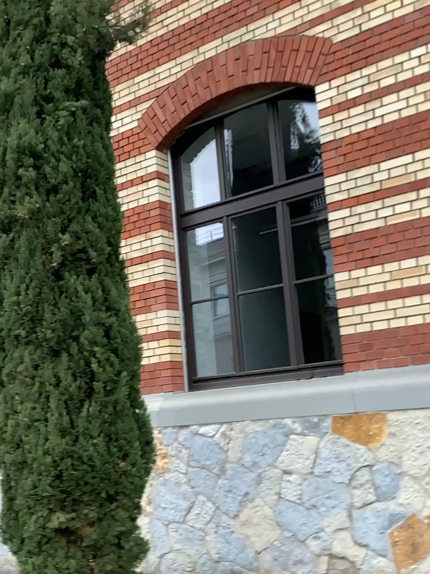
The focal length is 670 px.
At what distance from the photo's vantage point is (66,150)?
477cm

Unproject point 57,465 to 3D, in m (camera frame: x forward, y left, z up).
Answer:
(4.44, 1.05, -1.18)

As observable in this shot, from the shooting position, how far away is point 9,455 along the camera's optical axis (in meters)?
4.52

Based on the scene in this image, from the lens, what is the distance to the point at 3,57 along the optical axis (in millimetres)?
4966

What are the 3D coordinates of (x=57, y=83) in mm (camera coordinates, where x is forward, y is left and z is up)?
(4832, 1111, 1430)

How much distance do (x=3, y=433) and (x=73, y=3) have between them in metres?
3.04

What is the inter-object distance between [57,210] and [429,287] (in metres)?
2.69

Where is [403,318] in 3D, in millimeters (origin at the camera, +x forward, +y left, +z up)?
(4962, -1393, -236)

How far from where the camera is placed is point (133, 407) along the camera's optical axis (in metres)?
4.74

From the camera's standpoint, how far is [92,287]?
15.1 feet

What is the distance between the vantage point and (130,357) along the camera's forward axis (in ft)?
15.4

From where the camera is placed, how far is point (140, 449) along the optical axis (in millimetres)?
4768

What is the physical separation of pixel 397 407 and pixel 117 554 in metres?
2.18

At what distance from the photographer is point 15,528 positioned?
14.6 ft

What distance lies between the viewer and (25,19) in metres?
4.89
